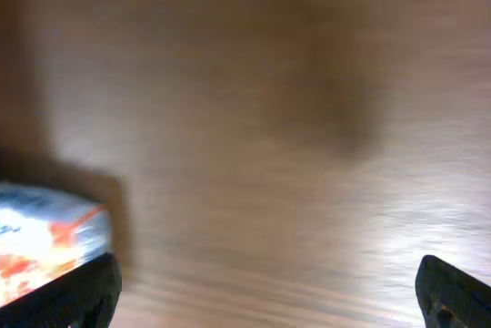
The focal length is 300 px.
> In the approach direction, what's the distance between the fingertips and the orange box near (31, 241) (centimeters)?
About 3.4 centimeters along the axis.
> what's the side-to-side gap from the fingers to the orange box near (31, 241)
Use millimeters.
106 millimeters to the left, approximately.
